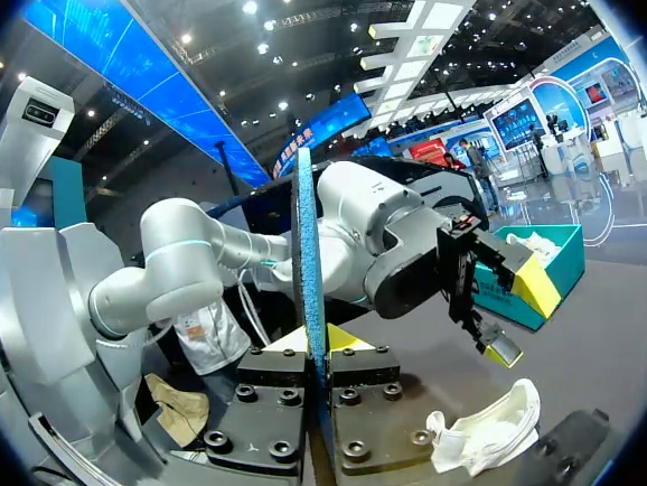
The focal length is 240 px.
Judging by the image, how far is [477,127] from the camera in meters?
5.51

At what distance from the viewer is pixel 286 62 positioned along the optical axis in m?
4.34

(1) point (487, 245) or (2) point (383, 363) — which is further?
(1) point (487, 245)

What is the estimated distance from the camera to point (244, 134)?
19.819 ft

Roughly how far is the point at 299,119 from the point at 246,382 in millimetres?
7247

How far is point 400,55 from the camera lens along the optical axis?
4.46m

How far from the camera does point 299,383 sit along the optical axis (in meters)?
0.07

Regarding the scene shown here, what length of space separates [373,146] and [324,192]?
22.399 ft

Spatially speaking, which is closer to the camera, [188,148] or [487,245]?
[487,245]

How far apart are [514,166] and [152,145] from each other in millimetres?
9699

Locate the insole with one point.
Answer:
[309,252]

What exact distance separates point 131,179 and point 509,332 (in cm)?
819.7

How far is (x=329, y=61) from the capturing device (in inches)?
182.86

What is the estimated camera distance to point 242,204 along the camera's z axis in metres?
2.72

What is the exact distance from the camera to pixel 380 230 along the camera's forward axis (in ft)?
0.87

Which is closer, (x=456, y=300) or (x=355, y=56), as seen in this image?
(x=456, y=300)

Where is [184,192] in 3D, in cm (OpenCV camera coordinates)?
(-385.7, -140.8, 567.8)

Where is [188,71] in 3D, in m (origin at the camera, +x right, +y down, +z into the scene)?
(-2.905, -3.724, 3.511)
